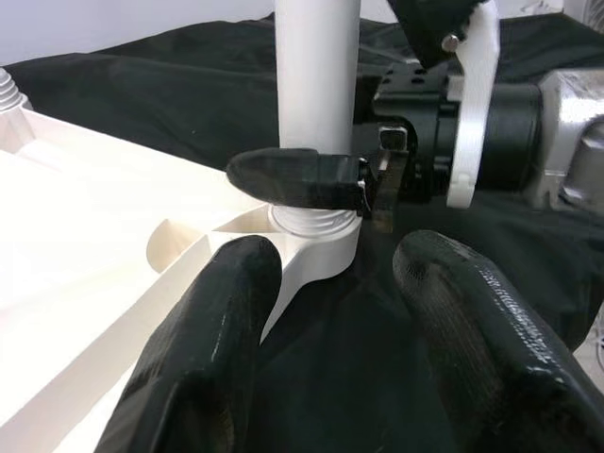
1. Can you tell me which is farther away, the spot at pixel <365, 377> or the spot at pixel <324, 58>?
the spot at pixel <365, 377>
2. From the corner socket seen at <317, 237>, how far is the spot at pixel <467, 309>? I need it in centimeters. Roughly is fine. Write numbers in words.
fifteen centimetres
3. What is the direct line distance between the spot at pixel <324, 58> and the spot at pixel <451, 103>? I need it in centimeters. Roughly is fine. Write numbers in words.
six centimetres
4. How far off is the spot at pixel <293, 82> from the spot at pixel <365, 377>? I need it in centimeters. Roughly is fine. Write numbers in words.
fifteen centimetres
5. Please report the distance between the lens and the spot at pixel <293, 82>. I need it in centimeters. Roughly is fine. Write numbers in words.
eighteen centimetres
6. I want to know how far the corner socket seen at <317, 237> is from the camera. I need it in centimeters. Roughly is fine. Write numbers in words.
twenty-one centimetres
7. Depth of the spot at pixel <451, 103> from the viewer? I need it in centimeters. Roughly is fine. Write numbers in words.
fifteen centimetres
